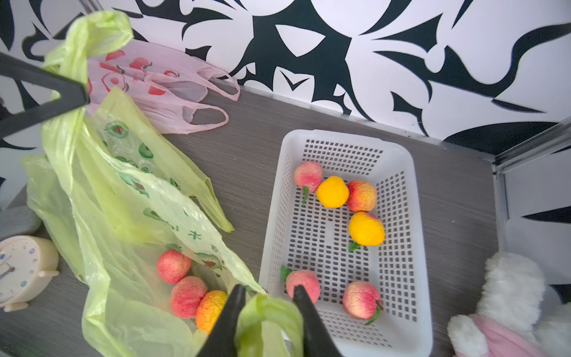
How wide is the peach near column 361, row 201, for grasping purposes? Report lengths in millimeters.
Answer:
56
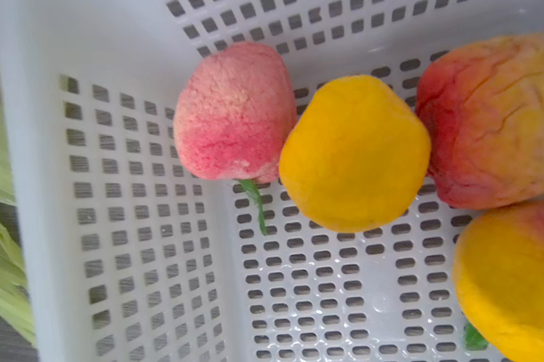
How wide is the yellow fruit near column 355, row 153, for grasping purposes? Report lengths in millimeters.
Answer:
55
